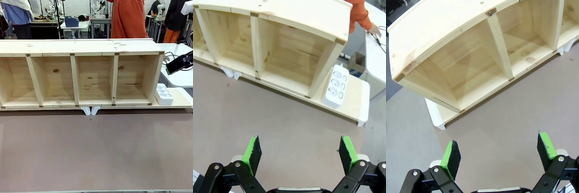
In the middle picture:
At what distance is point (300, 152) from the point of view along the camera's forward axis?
482 mm

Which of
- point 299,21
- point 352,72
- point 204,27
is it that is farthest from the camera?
point 352,72

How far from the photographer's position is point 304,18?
274 millimetres

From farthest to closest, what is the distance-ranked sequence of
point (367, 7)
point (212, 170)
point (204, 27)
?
point (367, 7), point (204, 27), point (212, 170)

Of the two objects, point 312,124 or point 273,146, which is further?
point 312,124

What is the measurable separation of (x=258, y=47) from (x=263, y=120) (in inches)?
10.10

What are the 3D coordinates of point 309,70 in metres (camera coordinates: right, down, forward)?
(0.078, -0.102, 0.554)

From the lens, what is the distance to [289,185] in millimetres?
427

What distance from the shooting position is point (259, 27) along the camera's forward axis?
0.318 meters

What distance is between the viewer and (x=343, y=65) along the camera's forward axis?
1888 mm

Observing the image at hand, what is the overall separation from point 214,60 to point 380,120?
1862mm

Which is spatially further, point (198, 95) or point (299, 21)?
point (198, 95)

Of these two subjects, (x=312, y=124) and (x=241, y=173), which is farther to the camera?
(x=312, y=124)

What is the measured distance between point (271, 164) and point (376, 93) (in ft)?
6.118

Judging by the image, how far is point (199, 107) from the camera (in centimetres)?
49.6

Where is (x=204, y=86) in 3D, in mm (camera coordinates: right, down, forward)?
(-354, -42, 536)

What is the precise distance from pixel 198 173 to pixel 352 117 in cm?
70.7

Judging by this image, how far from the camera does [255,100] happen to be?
0.545m

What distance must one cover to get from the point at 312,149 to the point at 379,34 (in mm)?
959

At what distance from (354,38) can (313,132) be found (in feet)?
7.055

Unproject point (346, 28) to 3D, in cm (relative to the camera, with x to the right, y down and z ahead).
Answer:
(12.4, -15.1, 28.3)

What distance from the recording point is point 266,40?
412mm

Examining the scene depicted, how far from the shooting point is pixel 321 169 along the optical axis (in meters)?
0.463
